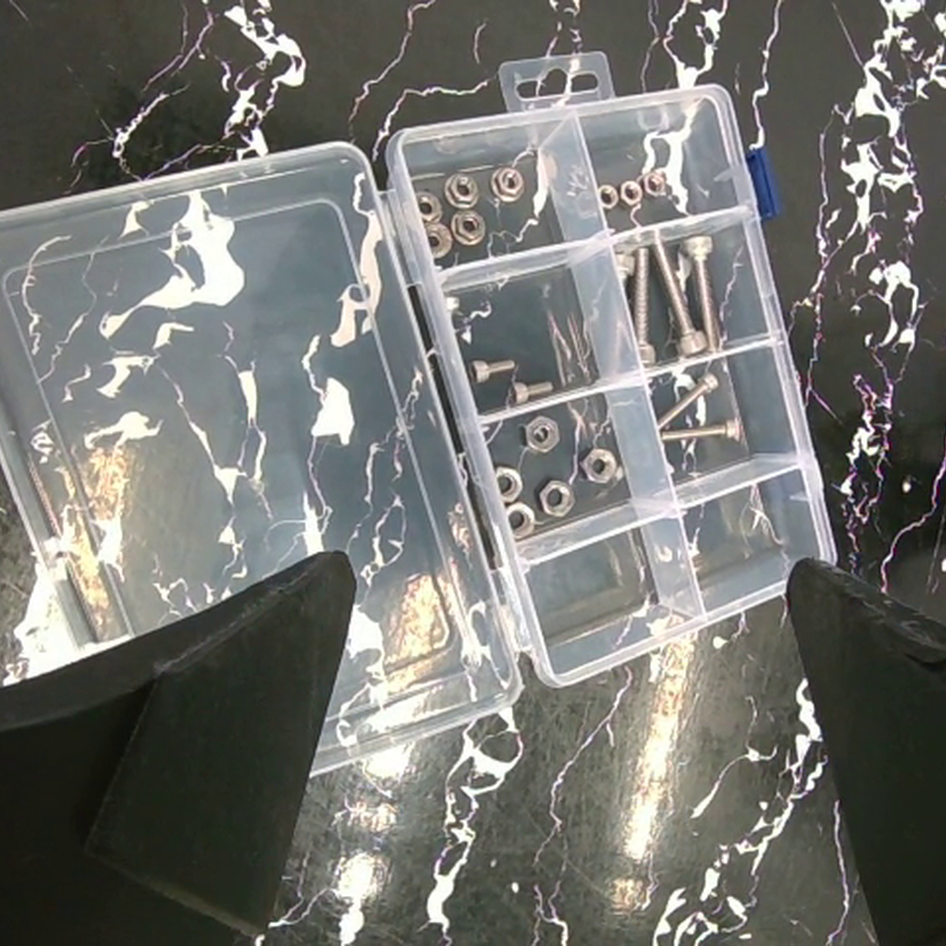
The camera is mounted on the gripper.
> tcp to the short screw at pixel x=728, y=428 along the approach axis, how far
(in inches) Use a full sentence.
The axial distance from the jaws to the short screw at pixel x=728, y=428 is 6.1 inches.
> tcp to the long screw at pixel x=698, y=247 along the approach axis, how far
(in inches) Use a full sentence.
The axial distance from the jaws to the long screw at pixel x=698, y=247 is 7.8 inches.
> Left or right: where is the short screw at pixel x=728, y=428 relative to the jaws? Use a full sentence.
Measured against the claw, the short screw at pixel x=728, y=428 lies right.
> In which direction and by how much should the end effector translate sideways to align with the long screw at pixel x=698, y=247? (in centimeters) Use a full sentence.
Lining my fingers up with the long screw at pixel x=698, y=247 takes a sideways move of 5.0 centimeters to the right.
